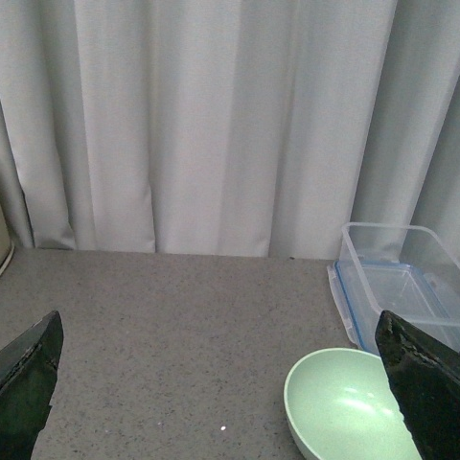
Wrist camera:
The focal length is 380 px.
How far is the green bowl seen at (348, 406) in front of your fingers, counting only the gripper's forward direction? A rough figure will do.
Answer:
Looks like 17 centimetres.
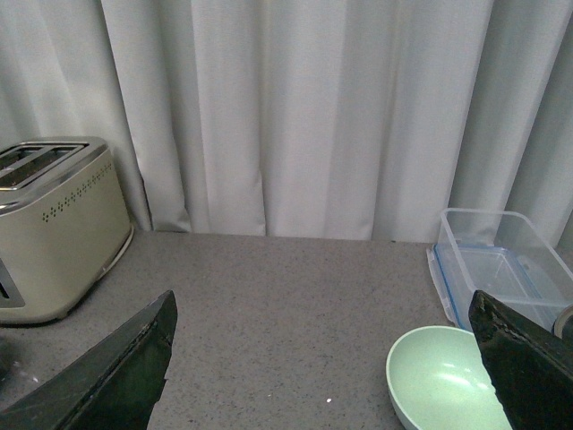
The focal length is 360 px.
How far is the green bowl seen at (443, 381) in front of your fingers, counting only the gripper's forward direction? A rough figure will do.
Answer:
Looks like 17 centimetres.
